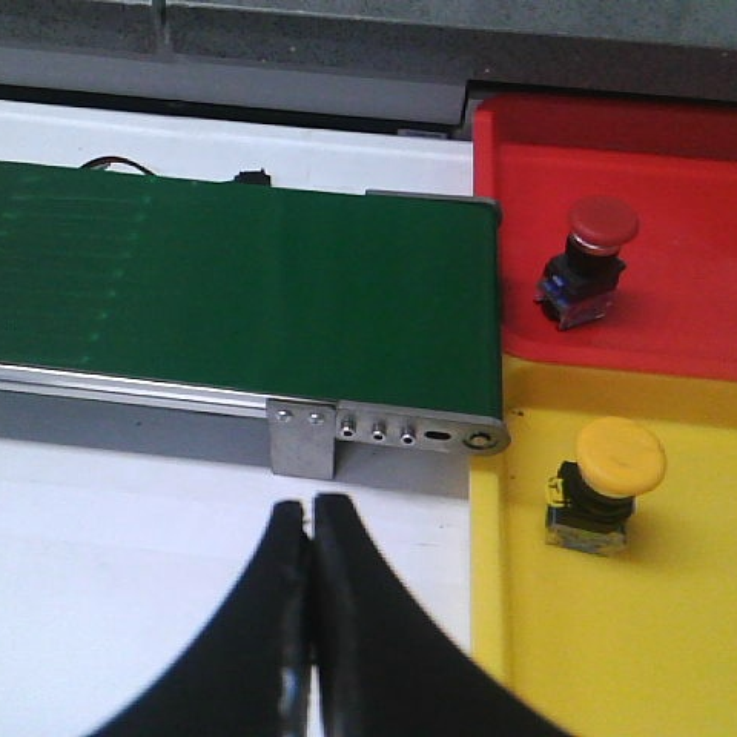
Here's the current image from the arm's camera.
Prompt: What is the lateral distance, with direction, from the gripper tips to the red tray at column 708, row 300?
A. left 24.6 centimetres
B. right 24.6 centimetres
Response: B.

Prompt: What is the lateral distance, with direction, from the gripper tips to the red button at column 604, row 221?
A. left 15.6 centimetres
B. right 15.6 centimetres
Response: B.

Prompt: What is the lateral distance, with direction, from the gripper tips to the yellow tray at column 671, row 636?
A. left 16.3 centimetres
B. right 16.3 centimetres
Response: B.

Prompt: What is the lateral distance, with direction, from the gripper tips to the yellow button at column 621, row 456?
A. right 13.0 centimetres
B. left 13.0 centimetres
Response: A.

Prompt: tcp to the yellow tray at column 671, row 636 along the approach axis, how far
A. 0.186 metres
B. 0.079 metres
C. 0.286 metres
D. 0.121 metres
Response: A.

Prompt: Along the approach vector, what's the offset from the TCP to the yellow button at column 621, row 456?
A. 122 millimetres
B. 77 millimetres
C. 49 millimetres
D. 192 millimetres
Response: D.

